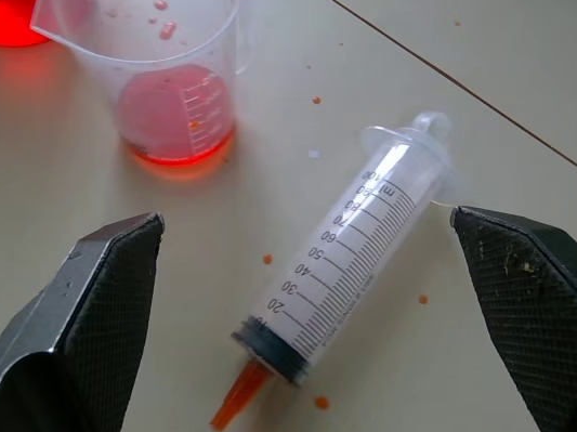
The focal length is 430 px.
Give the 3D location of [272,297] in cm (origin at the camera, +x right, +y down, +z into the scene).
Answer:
(-0.7, 3.6, 19.2)

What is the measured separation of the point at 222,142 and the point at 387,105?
0.102 m

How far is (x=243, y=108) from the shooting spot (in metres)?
0.251

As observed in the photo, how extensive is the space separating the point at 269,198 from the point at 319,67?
0.095m

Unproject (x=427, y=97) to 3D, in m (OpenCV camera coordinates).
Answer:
(0.085, -0.073, 0.264)

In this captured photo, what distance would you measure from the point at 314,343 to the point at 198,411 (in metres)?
0.060

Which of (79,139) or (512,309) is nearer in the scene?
(512,309)

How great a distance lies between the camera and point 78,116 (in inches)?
9.43

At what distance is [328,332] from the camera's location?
0.191 m

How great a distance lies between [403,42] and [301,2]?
0.242 feet

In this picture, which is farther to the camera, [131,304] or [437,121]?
[437,121]

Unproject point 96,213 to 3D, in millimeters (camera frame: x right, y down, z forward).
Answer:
(-101, -1, 221)

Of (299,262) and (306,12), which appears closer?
(299,262)

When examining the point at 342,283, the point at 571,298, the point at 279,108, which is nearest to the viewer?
the point at 571,298

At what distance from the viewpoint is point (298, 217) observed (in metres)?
0.229

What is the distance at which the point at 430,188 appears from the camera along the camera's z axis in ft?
0.742

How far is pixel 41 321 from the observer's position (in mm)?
59

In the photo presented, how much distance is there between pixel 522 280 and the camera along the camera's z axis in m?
0.077

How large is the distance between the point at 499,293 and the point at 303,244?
13.2 cm

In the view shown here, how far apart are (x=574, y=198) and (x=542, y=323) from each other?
218 mm

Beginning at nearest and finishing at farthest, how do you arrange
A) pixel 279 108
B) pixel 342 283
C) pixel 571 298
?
pixel 571 298 → pixel 342 283 → pixel 279 108

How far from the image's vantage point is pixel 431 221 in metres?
0.233

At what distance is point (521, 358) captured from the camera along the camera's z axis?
0.257ft
